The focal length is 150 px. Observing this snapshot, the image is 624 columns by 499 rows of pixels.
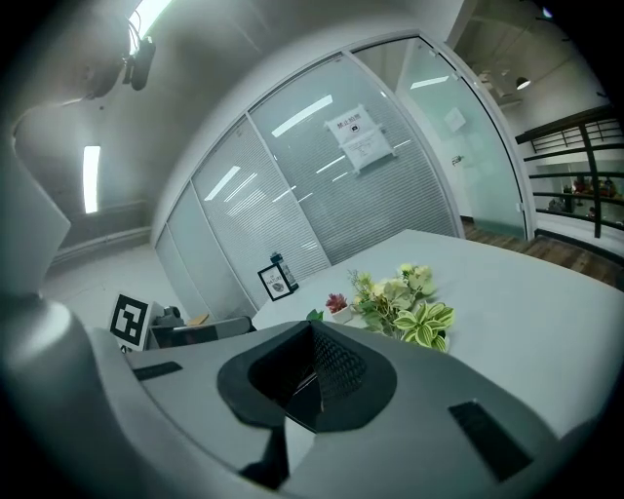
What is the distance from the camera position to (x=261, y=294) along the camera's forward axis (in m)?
1.582

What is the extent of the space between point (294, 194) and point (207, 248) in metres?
1.406

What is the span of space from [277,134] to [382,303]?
1.455m

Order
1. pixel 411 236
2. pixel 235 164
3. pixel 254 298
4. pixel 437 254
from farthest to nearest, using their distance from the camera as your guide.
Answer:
pixel 254 298
pixel 235 164
pixel 411 236
pixel 437 254

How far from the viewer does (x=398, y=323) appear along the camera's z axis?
0.639 feet

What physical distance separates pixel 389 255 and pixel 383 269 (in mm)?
119

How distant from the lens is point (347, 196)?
1077mm

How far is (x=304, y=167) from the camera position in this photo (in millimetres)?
1105

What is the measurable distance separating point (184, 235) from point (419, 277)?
2.676 m

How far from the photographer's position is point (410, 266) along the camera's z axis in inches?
13.46

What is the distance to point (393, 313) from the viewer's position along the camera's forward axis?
0.272 m

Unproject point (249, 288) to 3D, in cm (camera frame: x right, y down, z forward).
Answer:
(-74.6, 47.5, 162.5)

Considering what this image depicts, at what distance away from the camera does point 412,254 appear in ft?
1.652

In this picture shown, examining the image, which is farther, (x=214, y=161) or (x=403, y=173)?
(x=214, y=161)

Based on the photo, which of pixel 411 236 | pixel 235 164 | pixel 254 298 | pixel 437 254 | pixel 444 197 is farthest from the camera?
pixel 254 298

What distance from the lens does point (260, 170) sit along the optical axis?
1.216 meters

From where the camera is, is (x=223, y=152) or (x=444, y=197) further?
(x=223, y=152)

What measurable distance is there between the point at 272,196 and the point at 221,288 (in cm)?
146.4

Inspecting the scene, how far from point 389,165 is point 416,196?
0.308 m

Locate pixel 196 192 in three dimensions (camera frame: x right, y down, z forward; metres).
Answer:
(-1.488, -0.723, 1.534)

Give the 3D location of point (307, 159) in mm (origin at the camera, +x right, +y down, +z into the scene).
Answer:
(-39, -723, 1082)

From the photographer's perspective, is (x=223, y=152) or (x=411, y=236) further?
(x=223, y=152)

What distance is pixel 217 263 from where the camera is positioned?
169.1 cm
